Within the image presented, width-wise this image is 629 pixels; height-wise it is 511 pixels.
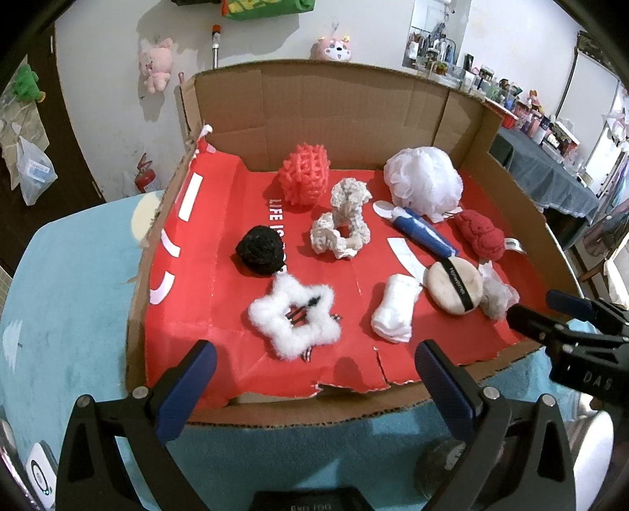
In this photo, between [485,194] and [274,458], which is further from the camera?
[485,194]

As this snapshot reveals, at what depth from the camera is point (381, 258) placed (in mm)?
208

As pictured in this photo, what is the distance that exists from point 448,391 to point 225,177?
0.817 ft

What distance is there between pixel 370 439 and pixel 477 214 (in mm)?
247

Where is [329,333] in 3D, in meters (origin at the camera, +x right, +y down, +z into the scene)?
(0.009, 0.040, 0.156)

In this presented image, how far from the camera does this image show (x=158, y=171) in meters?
1.059

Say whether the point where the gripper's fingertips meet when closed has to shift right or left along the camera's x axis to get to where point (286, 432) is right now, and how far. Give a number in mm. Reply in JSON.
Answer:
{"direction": "left", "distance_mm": 19}

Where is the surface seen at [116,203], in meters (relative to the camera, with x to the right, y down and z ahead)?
(-0.279, -0.098, 0.243)

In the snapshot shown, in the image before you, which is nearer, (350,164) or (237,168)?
(237,168)

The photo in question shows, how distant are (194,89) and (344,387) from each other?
11.39 inches

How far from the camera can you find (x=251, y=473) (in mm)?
112

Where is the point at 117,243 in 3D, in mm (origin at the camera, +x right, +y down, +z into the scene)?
(-225, -34, 205)

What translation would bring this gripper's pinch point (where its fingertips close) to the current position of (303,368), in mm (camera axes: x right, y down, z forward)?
(-8, 29, 21)

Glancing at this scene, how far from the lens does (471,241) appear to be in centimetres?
21.9

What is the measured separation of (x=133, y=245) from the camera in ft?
0.670

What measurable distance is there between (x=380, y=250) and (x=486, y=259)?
0.441 ft

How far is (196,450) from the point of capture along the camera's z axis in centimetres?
11.5

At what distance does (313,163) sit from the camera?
0.641 ft

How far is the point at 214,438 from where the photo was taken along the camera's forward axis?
4.84 inches

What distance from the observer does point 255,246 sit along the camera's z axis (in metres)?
0.169

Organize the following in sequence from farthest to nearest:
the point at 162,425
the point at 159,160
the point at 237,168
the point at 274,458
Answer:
1. the point at 159,160
2. the point at 237,168
3. the point at 274,458
4. the point at 162,425

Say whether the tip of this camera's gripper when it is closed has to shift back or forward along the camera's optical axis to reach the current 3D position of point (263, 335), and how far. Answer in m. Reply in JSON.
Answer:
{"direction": "forward", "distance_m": 0.033}

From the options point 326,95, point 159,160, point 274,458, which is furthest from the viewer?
point 159,160

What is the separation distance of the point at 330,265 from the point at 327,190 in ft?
0.332

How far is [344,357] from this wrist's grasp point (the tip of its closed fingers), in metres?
0.041

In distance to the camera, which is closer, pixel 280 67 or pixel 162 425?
pixel 162 425

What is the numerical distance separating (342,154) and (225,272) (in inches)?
7.74
